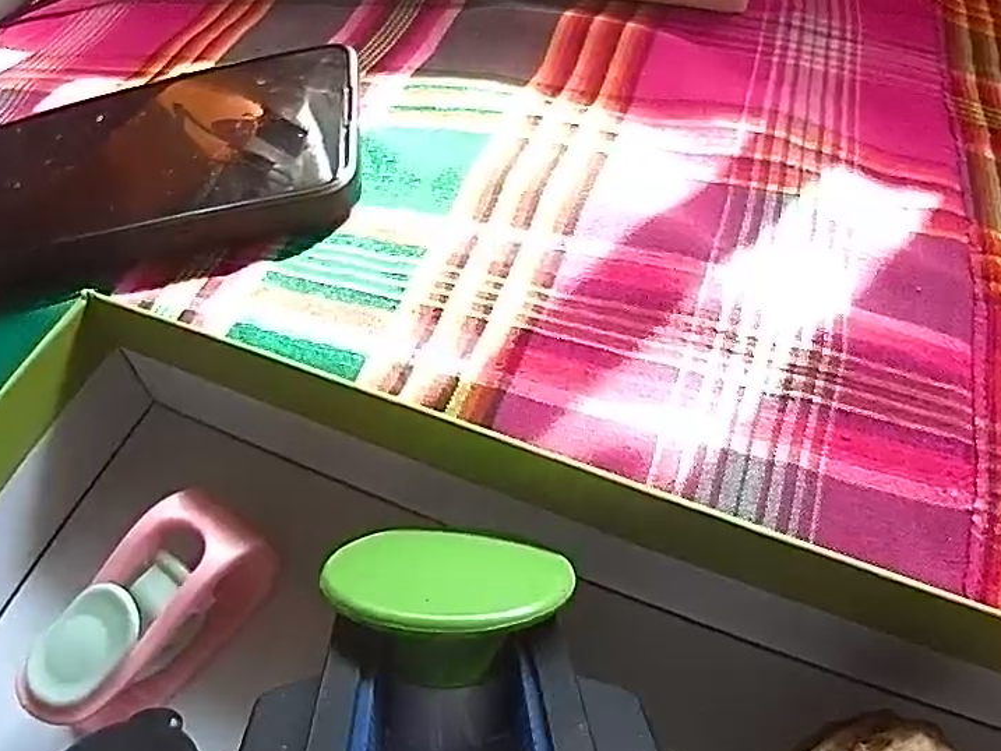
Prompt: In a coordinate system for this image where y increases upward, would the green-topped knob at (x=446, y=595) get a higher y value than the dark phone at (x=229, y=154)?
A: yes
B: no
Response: B

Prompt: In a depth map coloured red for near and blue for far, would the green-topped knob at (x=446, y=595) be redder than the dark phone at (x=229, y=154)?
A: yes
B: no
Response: A

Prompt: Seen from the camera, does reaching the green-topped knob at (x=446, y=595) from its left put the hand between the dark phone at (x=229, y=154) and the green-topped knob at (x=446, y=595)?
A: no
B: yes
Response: B

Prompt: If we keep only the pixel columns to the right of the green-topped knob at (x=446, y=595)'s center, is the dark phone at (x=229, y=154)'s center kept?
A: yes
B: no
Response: B

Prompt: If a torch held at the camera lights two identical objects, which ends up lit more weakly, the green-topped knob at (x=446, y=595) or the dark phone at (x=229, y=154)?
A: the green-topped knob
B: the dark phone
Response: B

